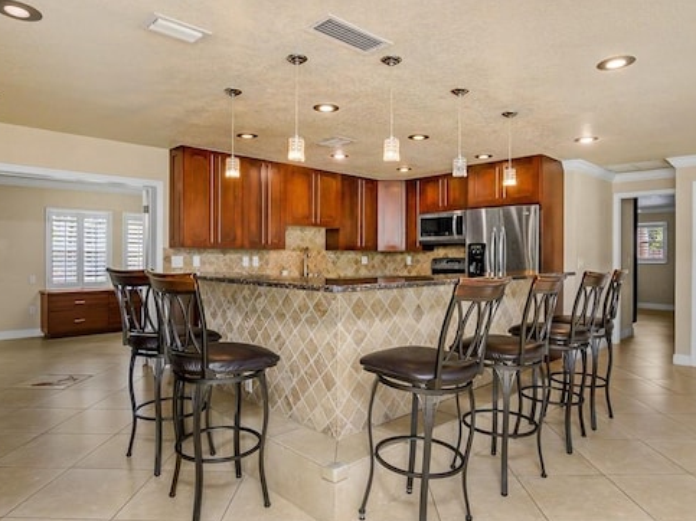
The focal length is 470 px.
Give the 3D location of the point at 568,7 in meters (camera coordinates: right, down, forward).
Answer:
(0.99, -1.14, 2.12)

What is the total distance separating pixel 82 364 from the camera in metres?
5.27

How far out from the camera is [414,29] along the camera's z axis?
91.5 inches

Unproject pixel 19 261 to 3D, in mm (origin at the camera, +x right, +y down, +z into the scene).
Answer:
(-4761, 9, 6886)

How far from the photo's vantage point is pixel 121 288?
293 centimetres

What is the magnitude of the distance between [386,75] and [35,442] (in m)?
3.26

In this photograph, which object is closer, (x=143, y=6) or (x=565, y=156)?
(x=143, y=6)

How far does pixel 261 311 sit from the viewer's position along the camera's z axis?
3092 millimetres

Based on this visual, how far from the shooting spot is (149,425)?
3448mm

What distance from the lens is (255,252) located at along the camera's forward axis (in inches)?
228

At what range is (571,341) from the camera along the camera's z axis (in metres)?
3.01

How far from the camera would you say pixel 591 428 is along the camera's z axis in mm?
3355

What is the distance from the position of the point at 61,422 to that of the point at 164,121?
8.15 ft

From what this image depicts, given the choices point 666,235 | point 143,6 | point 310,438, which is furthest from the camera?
point 666,235

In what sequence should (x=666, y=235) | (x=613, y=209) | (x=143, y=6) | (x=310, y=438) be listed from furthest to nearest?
(x=666, y=235)
(x=613, y=209)
(x=310, y=438)
(x=143, y=6)

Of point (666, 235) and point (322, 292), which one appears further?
point (666, 235)

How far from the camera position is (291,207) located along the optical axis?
19.1 ft

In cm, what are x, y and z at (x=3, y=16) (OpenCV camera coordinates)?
(-163, -116, 224)

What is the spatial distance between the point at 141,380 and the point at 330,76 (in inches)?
134

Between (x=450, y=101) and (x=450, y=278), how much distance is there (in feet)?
4.43

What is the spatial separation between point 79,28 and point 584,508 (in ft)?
11.3

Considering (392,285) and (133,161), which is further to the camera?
(133,161)

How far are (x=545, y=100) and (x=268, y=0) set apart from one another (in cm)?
221
